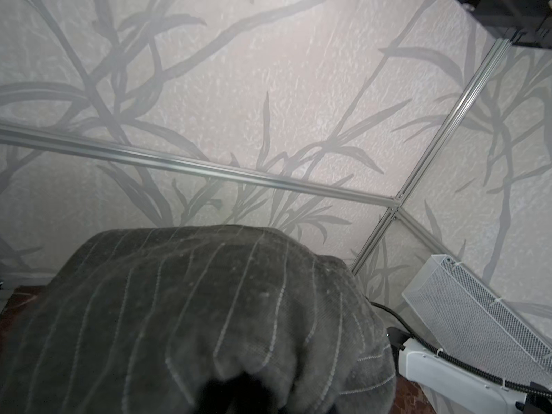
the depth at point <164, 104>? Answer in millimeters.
529 mm.
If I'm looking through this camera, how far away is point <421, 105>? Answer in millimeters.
716 mm.
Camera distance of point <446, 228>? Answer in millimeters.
772 mm.
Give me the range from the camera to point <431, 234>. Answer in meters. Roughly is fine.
0.82 m.
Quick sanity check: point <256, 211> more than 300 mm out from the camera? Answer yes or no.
Yes.
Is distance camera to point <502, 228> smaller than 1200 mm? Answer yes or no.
Yes.
